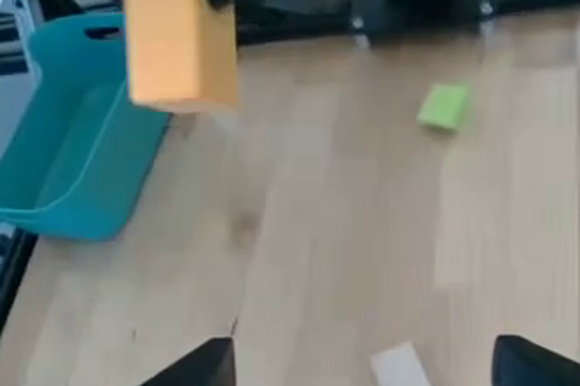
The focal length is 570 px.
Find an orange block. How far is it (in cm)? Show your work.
Position in the image: (179, 37)
Edges: (126, 35), (234, 35)
Apparent size = 234 - 126 = 108 px
True size: about 4.1 cm
Depth = focal length * true size / apparent size = 570 * 4.1 / 108 = 21.6 cm
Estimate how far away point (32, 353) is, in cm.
48.1
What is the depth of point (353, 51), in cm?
50.7
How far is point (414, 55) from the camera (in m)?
0.483
